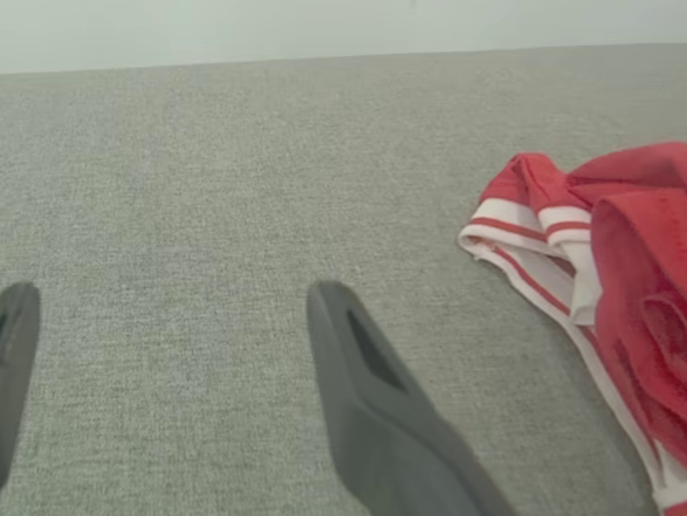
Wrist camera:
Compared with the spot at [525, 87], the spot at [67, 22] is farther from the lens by 151 millimeters.
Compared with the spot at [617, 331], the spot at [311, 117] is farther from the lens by 145 millimeters.
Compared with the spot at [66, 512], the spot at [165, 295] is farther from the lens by 65 millimeters.
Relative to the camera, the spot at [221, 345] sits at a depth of 221 millimeters.
